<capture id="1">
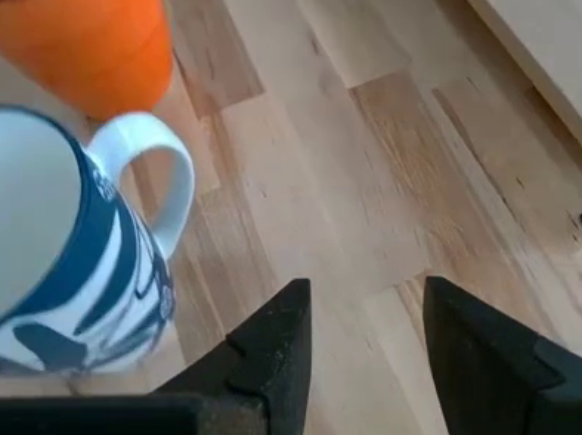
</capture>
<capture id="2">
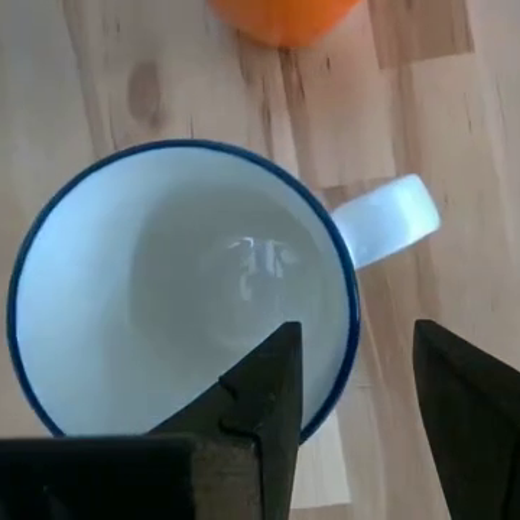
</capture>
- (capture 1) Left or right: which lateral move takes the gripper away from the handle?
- Right
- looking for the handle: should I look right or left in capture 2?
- Right
